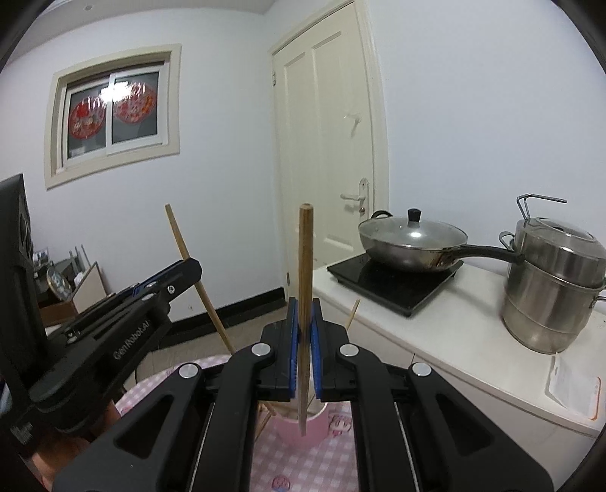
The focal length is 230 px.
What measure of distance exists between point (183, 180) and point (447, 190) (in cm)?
146.9

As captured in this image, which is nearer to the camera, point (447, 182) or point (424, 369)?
point (424, 369)

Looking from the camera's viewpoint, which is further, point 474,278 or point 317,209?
point 317,209

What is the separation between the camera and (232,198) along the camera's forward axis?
1.58m

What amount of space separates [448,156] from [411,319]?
577mm

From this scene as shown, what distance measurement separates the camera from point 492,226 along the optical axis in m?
0.57

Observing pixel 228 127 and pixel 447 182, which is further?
pixel 228 127

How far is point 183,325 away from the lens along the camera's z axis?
60.98 inches

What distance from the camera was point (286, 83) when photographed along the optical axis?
4.233 feet

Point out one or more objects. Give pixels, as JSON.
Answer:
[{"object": "lidded steel wok", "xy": [413, 242]}]

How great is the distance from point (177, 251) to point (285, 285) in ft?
3.02

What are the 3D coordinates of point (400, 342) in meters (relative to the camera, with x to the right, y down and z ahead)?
(0.198, 0.191, 0.409)

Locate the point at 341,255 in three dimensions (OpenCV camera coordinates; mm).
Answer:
(221, 48, 1279)

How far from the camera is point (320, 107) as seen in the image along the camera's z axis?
1117 millimetres

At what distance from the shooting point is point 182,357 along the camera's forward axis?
1299 millimetres

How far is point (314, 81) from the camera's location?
1.08 m

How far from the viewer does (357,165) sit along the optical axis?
40.31 inches

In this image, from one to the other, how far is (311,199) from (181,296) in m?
1.15
